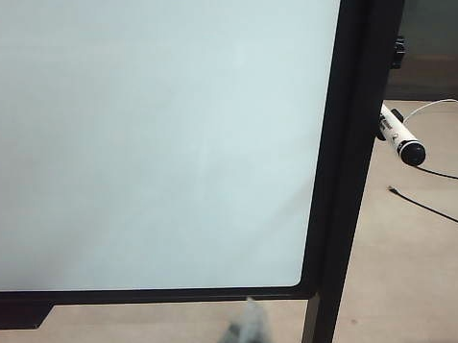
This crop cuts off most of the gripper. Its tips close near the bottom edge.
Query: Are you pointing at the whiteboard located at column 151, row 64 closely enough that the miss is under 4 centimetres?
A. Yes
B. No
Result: B
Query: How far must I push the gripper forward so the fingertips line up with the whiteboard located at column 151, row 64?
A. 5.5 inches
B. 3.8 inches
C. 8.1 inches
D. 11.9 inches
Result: C
